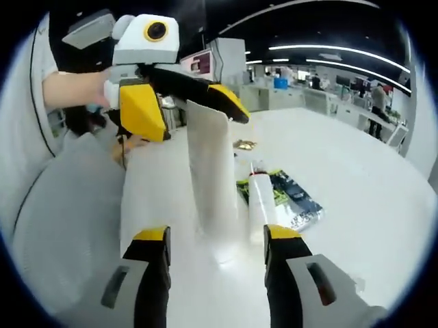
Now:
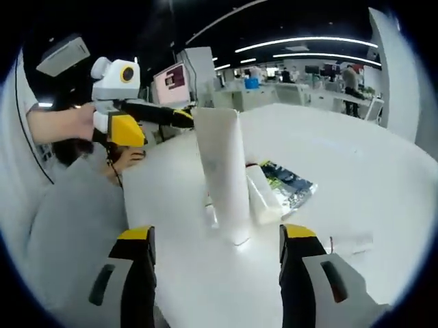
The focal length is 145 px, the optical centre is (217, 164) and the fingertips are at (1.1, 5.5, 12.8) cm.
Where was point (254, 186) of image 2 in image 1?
[260, 198]
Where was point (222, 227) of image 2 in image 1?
[208, 236]
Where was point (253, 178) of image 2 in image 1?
[260, 188]
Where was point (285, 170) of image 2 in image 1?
[296, 185]
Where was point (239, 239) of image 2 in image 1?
[224, 255]
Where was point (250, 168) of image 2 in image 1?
[259, 176]
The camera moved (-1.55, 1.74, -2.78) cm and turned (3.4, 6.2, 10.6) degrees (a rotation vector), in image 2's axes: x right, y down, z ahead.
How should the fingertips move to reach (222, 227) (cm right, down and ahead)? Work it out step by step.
Match in image 1: (208, 236)
Lens distortion: too large to triangulate
Depth ≈ 16.2 cm
Right of the camera ≈ 0.6 cm
Down from the camera ≈ 7.6 cm
From the fingertips = (right, down, depth) − fingertips = (0.6, 7.6, 16.2) − (1.1, 5.5, 12.8) = (-0.5, 2.1, 3.4) cm
Between the fingers? no
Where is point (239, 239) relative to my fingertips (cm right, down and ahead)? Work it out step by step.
Match in image 1: (224, 255)
Lens distortion: too large to triangulate
Depth ≈ 15.6 cm
Right of the camera ≈ 2.7 cm
Down from the camera ≈ 9.0 cm
From the fingertips = (right, down, depth) − fingertips = (2.7, 9.0, 15.6) − (1.1, 5.5, 12.8) = (1.6, 3.5, 2.8) cm
Between the fingers? no
